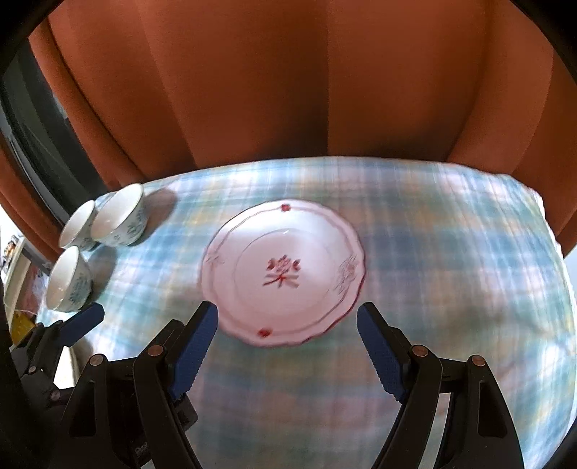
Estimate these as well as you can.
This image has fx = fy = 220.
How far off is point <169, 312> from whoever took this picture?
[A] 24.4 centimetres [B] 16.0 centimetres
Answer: A
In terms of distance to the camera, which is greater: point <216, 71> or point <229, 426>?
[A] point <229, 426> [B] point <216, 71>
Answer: B
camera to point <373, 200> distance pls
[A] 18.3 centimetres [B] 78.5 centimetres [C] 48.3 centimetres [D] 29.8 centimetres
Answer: D
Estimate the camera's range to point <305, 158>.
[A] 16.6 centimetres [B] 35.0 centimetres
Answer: B
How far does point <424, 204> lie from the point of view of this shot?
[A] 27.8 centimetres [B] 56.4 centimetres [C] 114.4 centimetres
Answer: A
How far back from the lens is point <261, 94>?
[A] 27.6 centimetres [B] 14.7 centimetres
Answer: A
